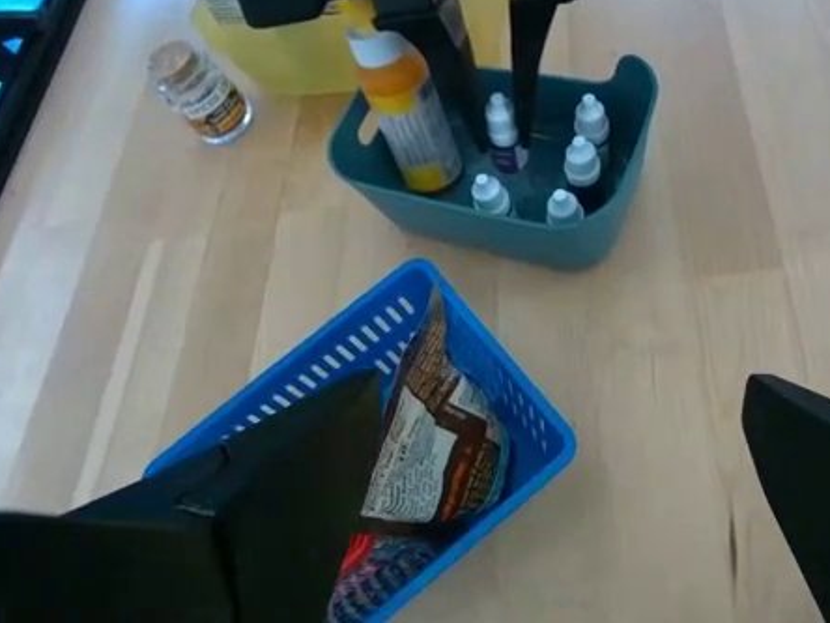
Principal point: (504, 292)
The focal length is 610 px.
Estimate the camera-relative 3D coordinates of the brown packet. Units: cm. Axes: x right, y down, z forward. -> (-2.6, 7.1, 23.4)
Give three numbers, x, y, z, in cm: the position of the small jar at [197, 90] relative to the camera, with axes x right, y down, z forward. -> (-19.6, -12.9, 38.3)
